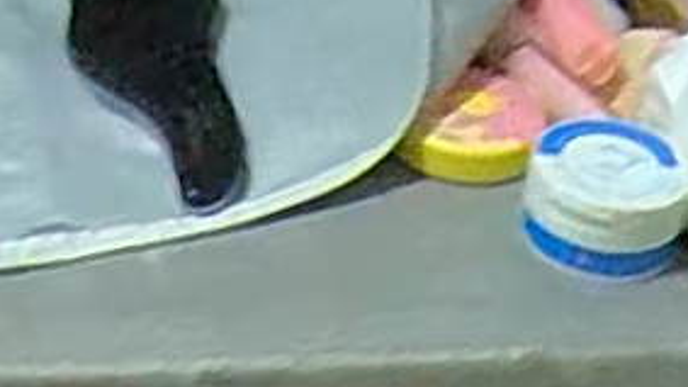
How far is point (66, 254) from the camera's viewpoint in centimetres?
58.0

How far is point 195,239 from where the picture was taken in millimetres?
594

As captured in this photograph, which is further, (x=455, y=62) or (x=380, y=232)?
(x=455, y=62)

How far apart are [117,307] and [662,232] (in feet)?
0.729

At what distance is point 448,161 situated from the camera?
63.4 centimetres

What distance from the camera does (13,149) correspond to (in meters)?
0.616

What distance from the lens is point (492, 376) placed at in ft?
1.827

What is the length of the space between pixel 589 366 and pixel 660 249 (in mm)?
66

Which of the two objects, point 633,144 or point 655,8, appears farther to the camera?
point 655,8

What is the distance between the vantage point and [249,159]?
0.638 m

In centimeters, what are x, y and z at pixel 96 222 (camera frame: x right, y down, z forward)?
(-9.9, 1.1, 59.0)

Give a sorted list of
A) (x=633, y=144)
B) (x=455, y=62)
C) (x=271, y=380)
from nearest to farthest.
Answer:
(x=271, y=380) < (x=633, y=144) < (x=455, y=62)

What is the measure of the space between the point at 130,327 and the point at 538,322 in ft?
0.513

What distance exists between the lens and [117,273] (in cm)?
57.6

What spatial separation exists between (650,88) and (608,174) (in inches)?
3.10

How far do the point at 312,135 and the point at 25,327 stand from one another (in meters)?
0.163

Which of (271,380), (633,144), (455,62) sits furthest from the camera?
(455,62)

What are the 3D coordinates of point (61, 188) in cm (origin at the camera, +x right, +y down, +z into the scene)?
(-11.5, -0.2, 60.0)

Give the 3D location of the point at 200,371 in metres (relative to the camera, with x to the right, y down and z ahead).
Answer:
(-0.052, 0.064, 0.535)

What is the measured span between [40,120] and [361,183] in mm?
141

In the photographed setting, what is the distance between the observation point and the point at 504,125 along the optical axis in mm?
656

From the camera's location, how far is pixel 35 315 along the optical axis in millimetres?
549
